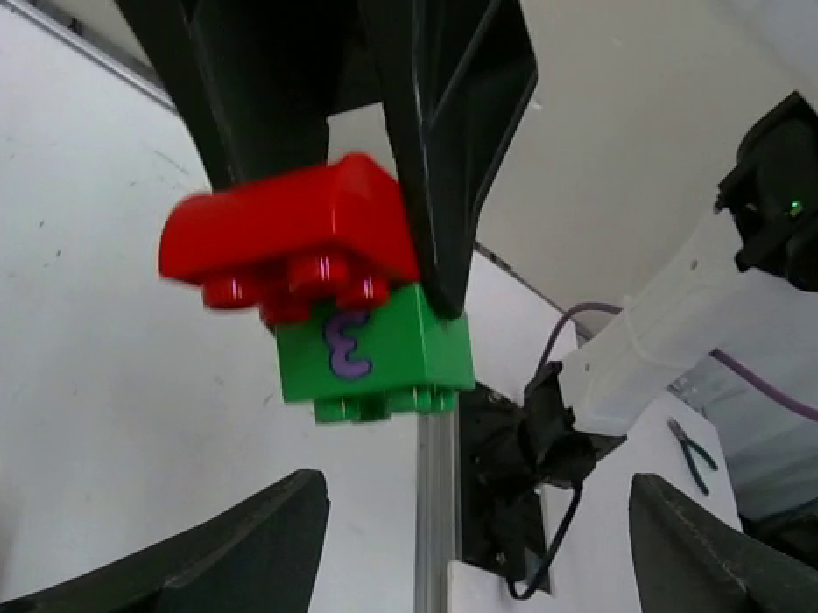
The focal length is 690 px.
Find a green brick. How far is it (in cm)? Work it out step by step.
Pixel: (412, 358)
Edge pixels: (281, 367), (469, 343)
Apparent size = √((469 - 281)² + (367 - 343)²) = 190 px
Physical size ≈ 3.9 cm
Depth = focal length · physical size / apparent size = 690 · 3.9 / 190 = 14.2 cm
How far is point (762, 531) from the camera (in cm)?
299.9
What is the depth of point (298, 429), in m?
0.518
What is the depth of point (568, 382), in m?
0.539
